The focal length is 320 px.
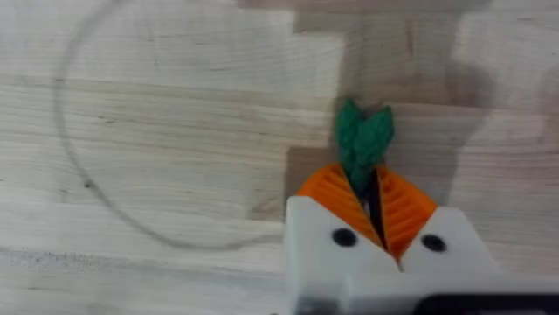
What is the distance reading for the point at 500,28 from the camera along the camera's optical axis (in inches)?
6.69

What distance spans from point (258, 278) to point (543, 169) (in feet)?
0.68

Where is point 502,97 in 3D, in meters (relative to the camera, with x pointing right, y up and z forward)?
(0.130, 0.036, 0.183)

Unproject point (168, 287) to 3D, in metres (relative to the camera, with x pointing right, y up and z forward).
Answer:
(-0.089, -0.104, 0.261)

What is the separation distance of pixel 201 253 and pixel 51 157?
0.13 m

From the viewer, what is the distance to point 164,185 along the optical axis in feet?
0.73

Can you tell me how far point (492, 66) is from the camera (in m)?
0.18

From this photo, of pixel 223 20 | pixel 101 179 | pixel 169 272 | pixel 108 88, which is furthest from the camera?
pixel 169 272

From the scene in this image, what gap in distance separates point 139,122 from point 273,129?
8.8 cm

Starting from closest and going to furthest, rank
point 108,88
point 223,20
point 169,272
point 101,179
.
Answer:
point 223,20, point 108,88, point 101,179, point 169,272

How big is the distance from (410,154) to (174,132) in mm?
153

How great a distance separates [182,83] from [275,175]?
3.27 inches

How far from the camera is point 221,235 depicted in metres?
0.24

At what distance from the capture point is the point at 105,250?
0.825 ft

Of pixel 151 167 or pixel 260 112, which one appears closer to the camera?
pixel 260 112

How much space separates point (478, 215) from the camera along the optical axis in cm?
21.3

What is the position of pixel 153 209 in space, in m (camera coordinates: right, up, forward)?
(-0.091, -0.036, 0.233)

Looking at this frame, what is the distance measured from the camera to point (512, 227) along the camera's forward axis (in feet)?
0.70

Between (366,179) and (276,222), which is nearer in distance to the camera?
(366,179)

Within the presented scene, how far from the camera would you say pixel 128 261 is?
0.25 m

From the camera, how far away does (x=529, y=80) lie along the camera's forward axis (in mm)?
178

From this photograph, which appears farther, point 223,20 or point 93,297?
point 93,297
